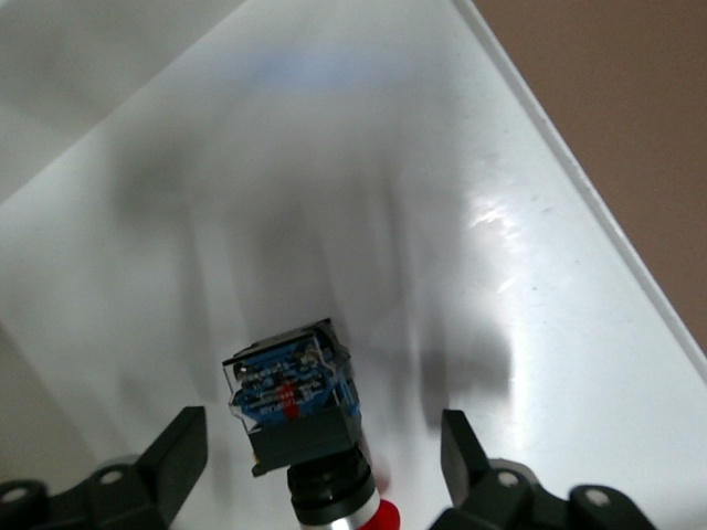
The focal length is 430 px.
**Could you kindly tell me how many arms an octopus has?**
An octopus has eight arms.

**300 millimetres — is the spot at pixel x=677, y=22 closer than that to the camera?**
yes

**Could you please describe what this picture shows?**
A robot gripper's two black fingers are seen above a shiny white surface, where a device with a clear casing, blue electronics, a black collar and a red cap is lying.

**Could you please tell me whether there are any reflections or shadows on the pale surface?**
Yes, there are soft, blurry shadows and a bright glare on the right side.

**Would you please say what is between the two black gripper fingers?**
A device with a red cap

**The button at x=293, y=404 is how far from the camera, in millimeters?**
135 millimetres

